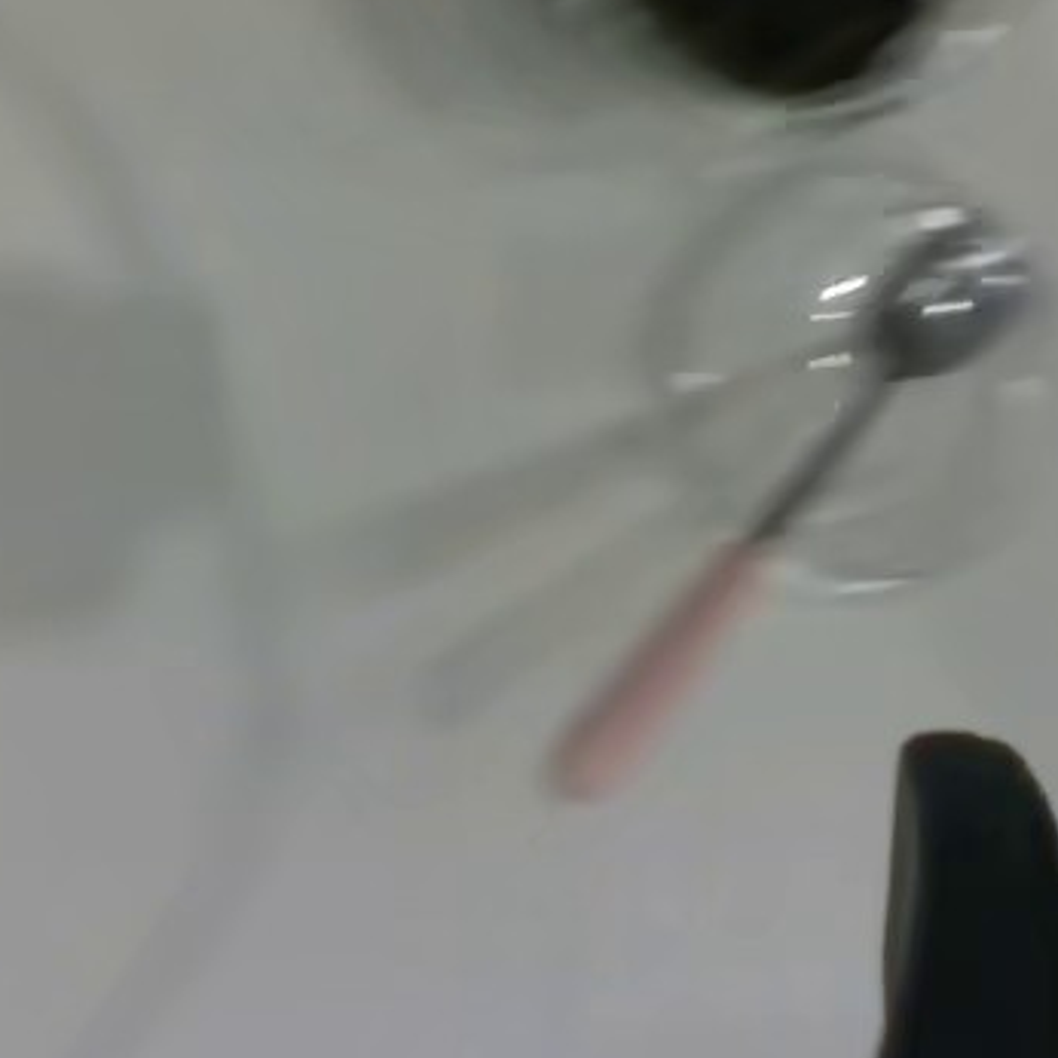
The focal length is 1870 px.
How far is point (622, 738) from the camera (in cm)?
37.4
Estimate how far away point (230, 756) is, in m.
0.341
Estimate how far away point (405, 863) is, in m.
0.358
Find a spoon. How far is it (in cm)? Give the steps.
Position in the image: (961, 282)
Endpoints: (554, 766), (997, 231)
Apparent span = sqrt((997 - 554)^2 + (766 - 231)^2) = 695 px
Real span: about 14.4 cm
Distance = focal length * real span / apparent span = 1870 * 14.4 / 695 = 38.7 cm
